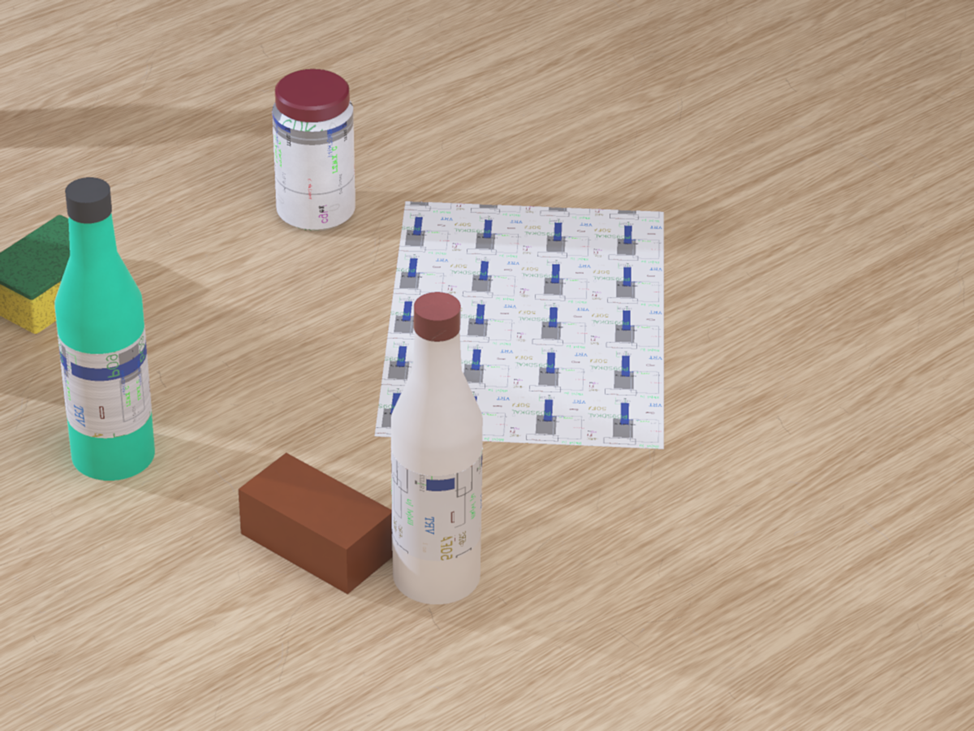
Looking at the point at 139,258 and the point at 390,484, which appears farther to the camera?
the point at 139,258

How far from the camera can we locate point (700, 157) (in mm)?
2231

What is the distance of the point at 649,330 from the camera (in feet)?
6.71

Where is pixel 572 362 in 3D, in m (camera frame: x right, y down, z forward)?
(0.065, -0.002, 2.013)

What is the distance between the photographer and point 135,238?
6.989 feet

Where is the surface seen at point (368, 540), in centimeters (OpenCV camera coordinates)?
(-8.0, 11.8, 180.6)

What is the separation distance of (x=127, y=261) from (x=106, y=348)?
0.29 meters

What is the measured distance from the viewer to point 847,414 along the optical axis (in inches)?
77.54

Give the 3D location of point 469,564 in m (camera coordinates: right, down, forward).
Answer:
(-0.012, 0.134, 1.797)

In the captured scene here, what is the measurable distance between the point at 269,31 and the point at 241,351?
459 millimetres

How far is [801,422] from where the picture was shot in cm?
196.2

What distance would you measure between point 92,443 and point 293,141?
1.089ft

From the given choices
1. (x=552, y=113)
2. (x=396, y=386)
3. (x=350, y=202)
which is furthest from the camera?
(x=552, y=113)

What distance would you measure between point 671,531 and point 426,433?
0.775 ft

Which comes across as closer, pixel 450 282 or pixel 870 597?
pixel 870 597

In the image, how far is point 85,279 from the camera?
5.918 feet

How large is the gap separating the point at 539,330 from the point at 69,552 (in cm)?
41.5

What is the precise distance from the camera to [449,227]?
2147mm

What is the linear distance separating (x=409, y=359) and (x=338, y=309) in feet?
0.27

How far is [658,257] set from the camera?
2119 millimetres

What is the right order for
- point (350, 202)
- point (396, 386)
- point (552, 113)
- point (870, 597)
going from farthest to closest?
point (552, 113) → point (350, 202) → point (396, 386) → point (870, 597)

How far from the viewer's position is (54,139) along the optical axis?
223.9 cm

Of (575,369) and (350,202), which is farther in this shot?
(350,202)
